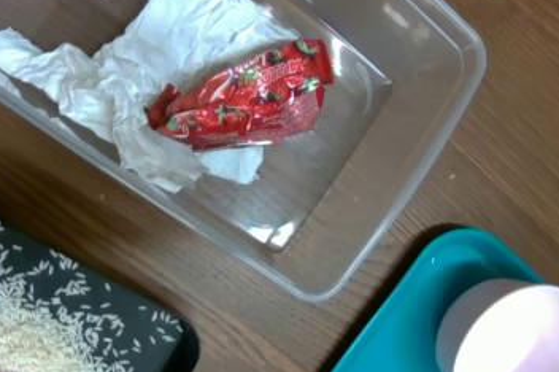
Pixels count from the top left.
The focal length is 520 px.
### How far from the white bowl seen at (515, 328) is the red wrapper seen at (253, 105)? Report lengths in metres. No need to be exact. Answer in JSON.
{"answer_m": 0.27}

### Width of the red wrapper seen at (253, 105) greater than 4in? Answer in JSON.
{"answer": false}

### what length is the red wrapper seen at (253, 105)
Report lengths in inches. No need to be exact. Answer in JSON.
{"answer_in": 4}

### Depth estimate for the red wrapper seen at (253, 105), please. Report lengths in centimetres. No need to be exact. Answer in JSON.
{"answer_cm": 31}

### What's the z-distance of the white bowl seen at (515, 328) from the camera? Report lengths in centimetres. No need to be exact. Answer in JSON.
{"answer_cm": 41}

